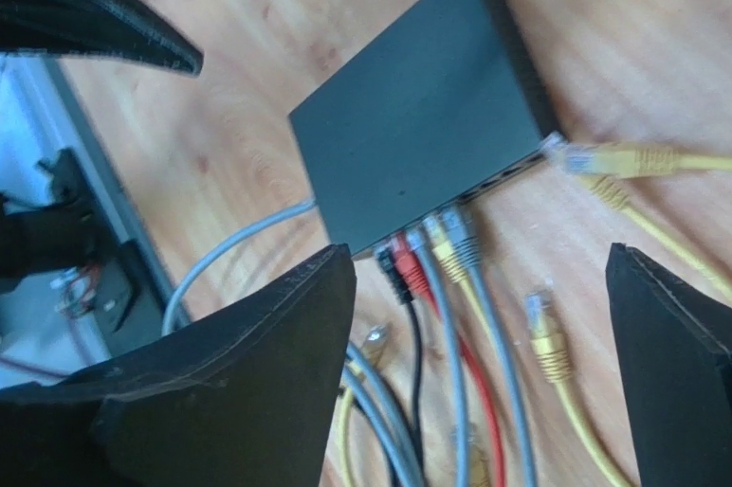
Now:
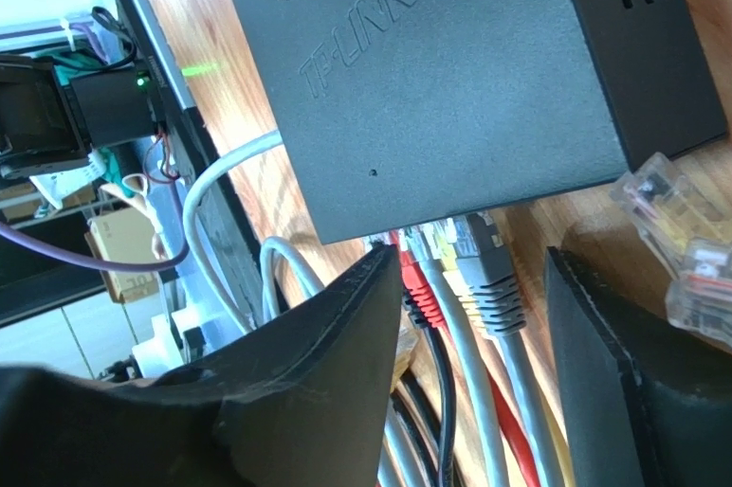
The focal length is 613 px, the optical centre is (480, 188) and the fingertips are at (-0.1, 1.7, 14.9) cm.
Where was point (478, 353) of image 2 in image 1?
[449, 298]
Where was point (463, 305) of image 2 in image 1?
[444, 266]
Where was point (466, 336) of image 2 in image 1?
[442, 289]
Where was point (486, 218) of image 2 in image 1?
[464, 207]
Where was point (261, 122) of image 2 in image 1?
[246, 221]
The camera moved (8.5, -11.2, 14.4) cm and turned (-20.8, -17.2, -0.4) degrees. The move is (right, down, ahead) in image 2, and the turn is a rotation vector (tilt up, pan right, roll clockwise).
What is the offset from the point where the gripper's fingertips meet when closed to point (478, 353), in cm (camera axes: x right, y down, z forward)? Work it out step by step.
Same point in image 1: (449, 298)
Lens distortion: small
Corrected for the turn = (449, 298) rotated by (20.8, 17.2, 0.4) degrees = (639, 72)
Shift in y = 72 - 353 = -281 px
Pixels from centre = 72 - 188 = -116 px
Depth = (focal length × move down - pixels from centre × move ahead) / shift = (613 × (-11.2) - (-116) × 14.4) / (-281) = (-6865.6 - (-1670.4)) / (-281) = -5195.2 / (-281) = 18.5 cm
Right of the camera = (x - centre x) × depth / focal length = (478 - 480) × 18.5 / 613 = -0.1 cm
Down from the camera = (y - centre y) × depth / focal length = (353 - 188) × 18.5 / 613 = 5.0 cm
From the fingertips = (right, down, depth) - fingertips = (-0.1, 5.0, 18.5) - (-0.1, 1.7, 14.9) = (0.0, 3.3, 3.6) cm
Between the fingers? no
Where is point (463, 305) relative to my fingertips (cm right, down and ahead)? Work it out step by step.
Same point in image 1: (444, 266)
Lens distortion: small
Corrected for the turn = (444, 266) rotated by (20.8, 17.2, 0.4) degrees = (635, 38)
Shift in y = 38 - 305 = -267 px
Pixels from centre = 38 - 188 = -150 px
Depth = (focal length × move down - pixels from centre × move ahead) / shift = (613 × (-11.2) - (-150) × 14.4) / (-267) = (-6865.6 - (-2160)) / (-267) = -4705.6 / (-267) = 17.6 cm
Right of the camera = (x - centre x) × depth / focal length = (463 - 480) × 17.6 / 613 = -0.5 cm
Down from the camera = (y - centre y) × depth / focal length = (305 - 188) × 17.6 / 613 = 3.4 cm
From the fingertips = (right, down, depth) - fingertips = (-0.5, 3.4, 17.6) - (-0.1, 1.7, 14.9) = (-0.4, 1.7, 2.7) cm
Between the fingers? no
